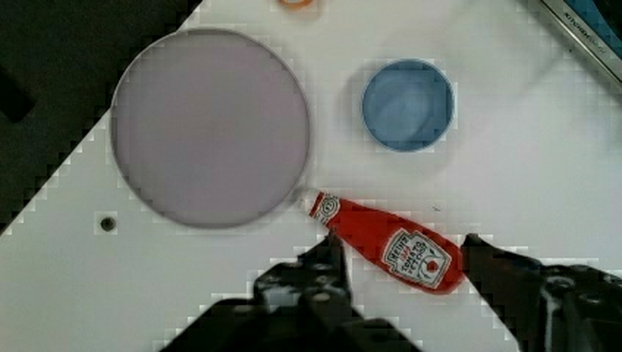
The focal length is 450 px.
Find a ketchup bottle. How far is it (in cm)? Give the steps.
Location: (385, 242)
Edges: (314, 204), (461, 278)
Apparent size = sqrt((461 - 314)^2 + (278 - 204)^2) = 165 px
Physical size ≈ 19.5 cm
Depth = focal length * physical size / apparent size = 450 * 19.5 / 165 = 53.2 cm
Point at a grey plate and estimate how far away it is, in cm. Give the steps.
Location: (209, 125)
Edges: (210, 30), (210, 228)
Apparent size = 228 - 30 = 198 px
Physical size ≈ 24.0 cm
Depth = focal length * physical size / apparent size = 450 * 24.0 / 198 = 54.5 cm
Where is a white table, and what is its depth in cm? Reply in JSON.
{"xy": [514, 169], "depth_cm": 59.4}
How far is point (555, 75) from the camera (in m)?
0.598
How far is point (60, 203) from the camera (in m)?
0.567
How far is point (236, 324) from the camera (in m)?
0.098
